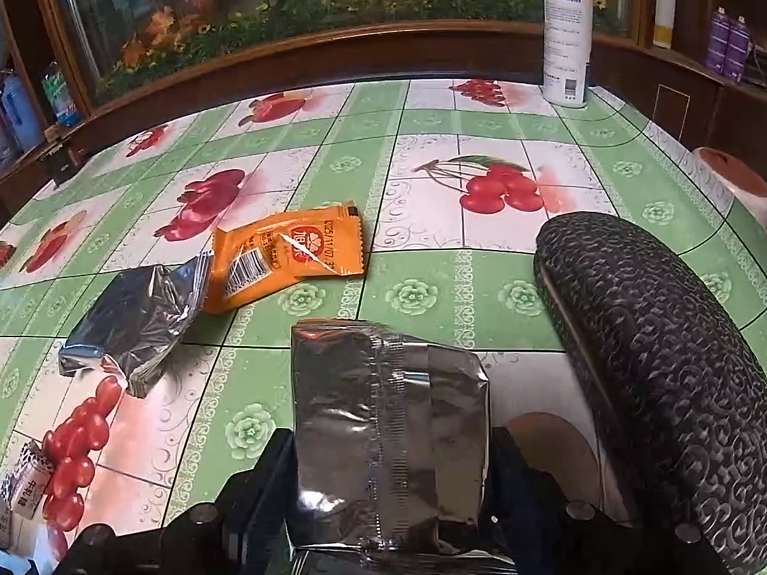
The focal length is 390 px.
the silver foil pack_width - 5.2 cm.
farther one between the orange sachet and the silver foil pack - The orange sachet.
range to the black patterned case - 9.1 cm.
